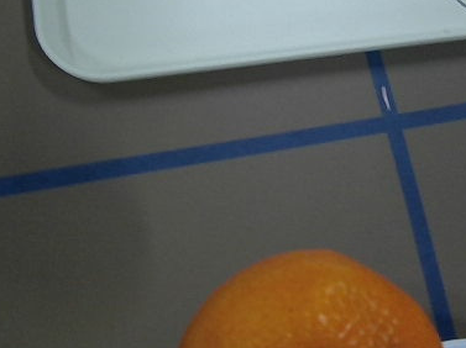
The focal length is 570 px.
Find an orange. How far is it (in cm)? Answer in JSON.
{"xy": [308, 336], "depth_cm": 13.0}
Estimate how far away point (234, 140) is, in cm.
31.4
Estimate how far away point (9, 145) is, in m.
0.29
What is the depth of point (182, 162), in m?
0.30
